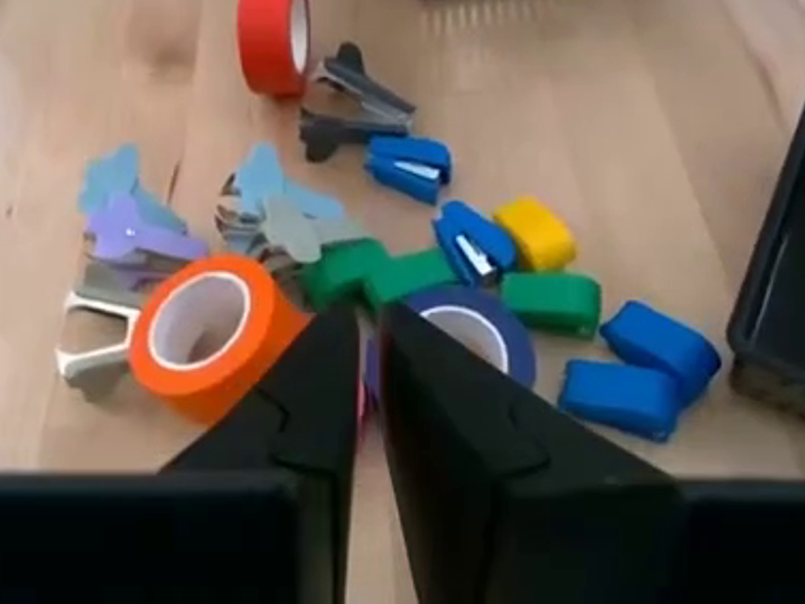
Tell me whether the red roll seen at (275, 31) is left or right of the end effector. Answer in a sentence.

In the photo, the red roll seen at (275, 31) is found to the left of the gripper.

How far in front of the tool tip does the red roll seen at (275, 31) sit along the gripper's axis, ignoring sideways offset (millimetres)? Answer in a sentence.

Only counting the approach direction, the red roll seen at (275, 31) is forward of the fingertip plane by 242 mm.

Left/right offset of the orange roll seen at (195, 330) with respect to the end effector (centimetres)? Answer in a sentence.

Measured sideways from the fingers, the position of the orange roll seen at (195, 330) is 5.5 cm left.

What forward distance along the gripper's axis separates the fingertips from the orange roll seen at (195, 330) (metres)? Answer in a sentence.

The approach depth from the fingertips to the orange roll seen at (195, 330) is about 0.145 m.

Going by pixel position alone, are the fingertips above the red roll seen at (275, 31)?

No.

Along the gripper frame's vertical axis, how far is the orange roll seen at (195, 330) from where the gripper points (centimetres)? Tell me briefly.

The gripper should go 8.2 cm down.

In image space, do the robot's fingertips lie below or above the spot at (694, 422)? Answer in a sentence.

In the frame, the robot's fingertips are above the spot at (694, 422).

